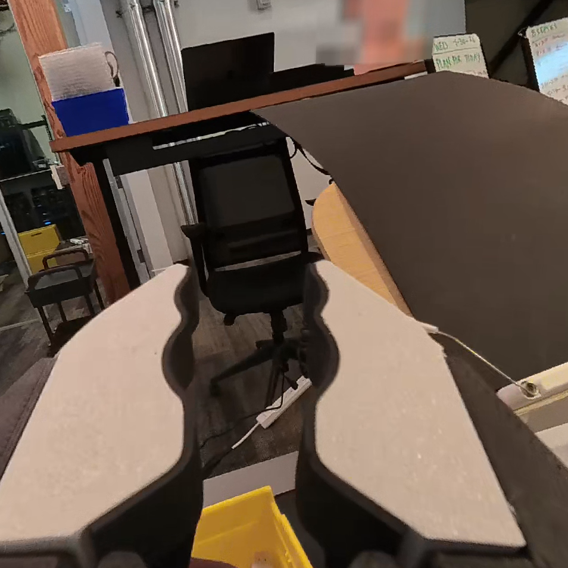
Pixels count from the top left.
### How far does point (303, 470) lie from the point of view of this shot? Roughly is fine.
3 inches

### Where along the depth axis is point (343, 362), counting from the camera? Roughly is fine.
4 inches

### Depth-wise, which is further back, point (296, 94) or point (120, 24)?
point (120, 24)

